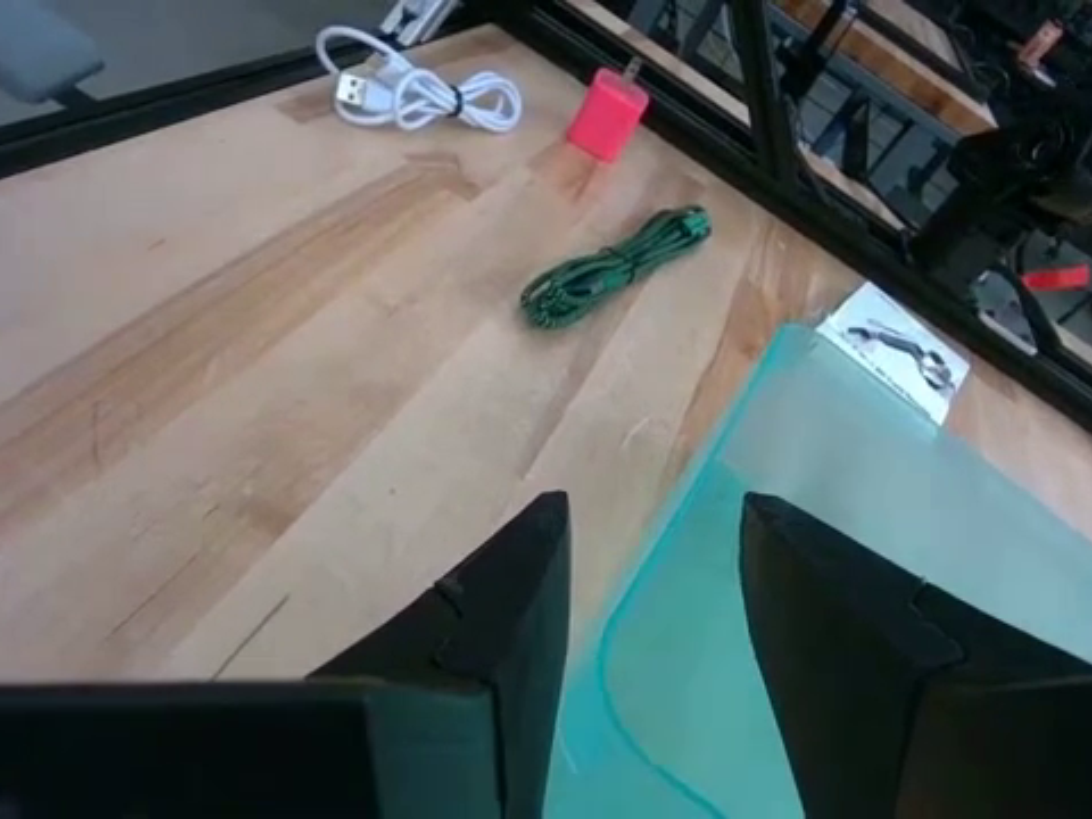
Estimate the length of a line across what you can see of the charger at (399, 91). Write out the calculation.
True size ≈ 9.9 cm
Edges: (326, 68), (513, 127)
Size in the image = √((513 − 326)² + (127 − 68)²) = 196 px
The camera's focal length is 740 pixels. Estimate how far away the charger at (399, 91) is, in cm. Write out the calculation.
Distance from the camera = focal length × true size / size in the image = 740 × 9.9 / 196 = 37.4 cm
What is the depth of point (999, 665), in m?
0.061
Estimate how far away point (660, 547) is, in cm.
26.1
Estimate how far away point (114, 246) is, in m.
0.233
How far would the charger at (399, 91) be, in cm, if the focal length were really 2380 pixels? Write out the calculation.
Distance from the camera = focal length × true size / size in the image = 2380 × 9.9 / 196 = 120.2 cm
